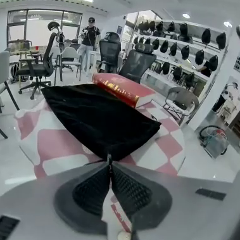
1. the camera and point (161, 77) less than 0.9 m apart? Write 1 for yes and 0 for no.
0
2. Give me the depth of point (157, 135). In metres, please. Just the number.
0.265
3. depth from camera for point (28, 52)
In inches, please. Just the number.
41.5
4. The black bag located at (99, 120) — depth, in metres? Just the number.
0.229
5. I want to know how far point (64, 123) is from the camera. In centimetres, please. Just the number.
18.2
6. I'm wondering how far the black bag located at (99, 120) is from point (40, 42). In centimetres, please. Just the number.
536.0
